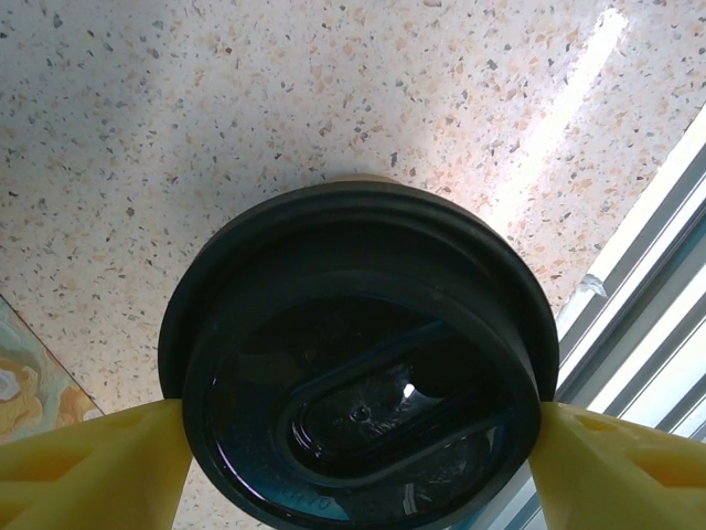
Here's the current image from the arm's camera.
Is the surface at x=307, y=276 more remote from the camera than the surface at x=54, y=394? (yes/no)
No.
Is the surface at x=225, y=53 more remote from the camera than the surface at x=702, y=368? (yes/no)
No.
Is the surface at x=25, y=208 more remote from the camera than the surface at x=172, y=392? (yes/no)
Yes.
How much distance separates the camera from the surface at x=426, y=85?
0.157 metres.
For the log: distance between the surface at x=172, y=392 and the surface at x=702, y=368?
0.231 metres.
